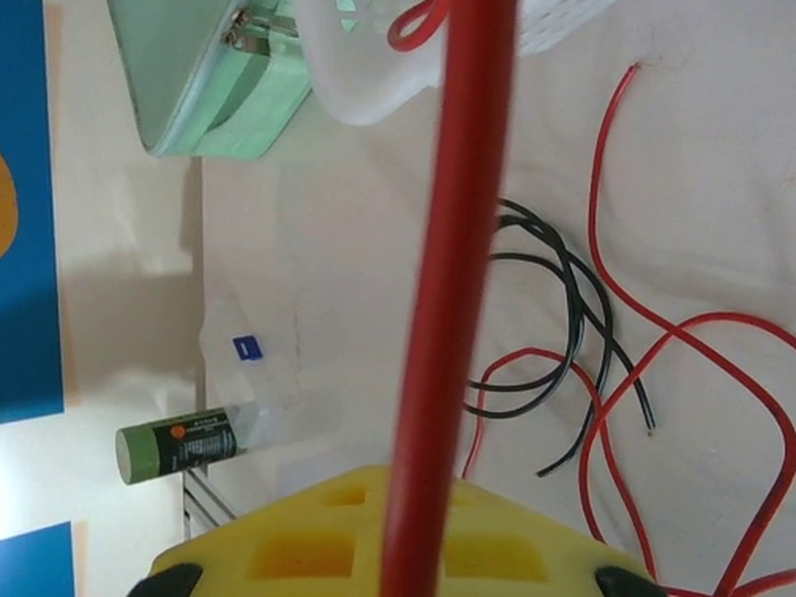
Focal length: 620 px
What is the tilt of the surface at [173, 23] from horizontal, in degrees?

Approximately 6°.

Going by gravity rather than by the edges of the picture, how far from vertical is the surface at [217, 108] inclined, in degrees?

Approximately 11°.

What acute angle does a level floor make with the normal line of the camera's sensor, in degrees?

Approximately 38°.

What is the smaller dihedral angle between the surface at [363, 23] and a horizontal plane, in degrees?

Approximately 76°.

